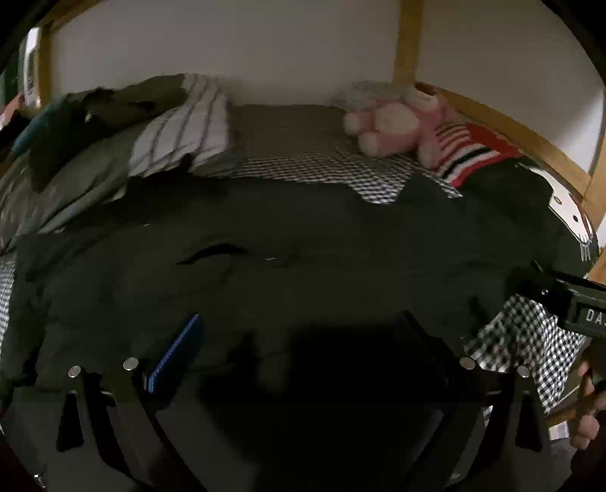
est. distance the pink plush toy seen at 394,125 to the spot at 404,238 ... 411 mm
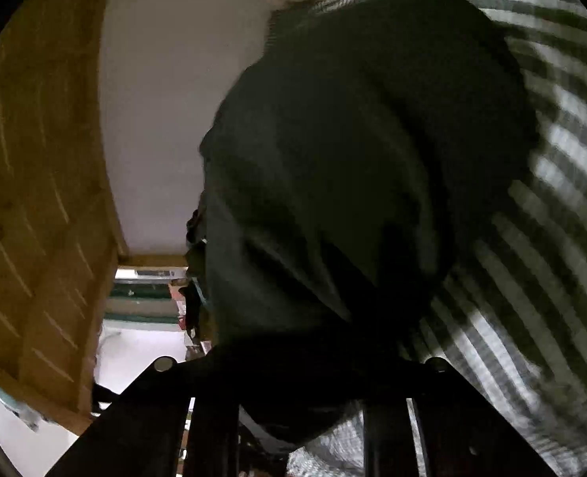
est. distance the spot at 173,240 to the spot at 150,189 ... 377 mm
